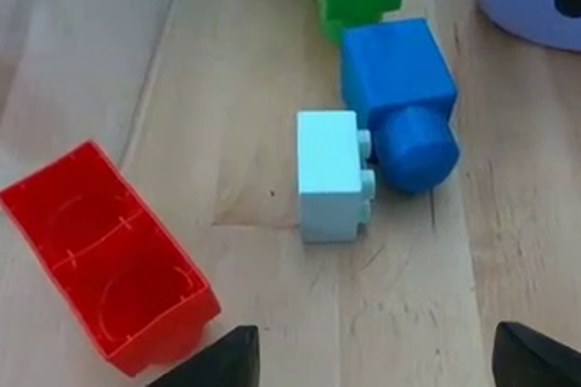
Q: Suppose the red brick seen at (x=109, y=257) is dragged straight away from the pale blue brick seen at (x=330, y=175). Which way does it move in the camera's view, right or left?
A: Left
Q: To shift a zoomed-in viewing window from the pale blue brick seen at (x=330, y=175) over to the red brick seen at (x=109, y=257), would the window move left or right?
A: Left
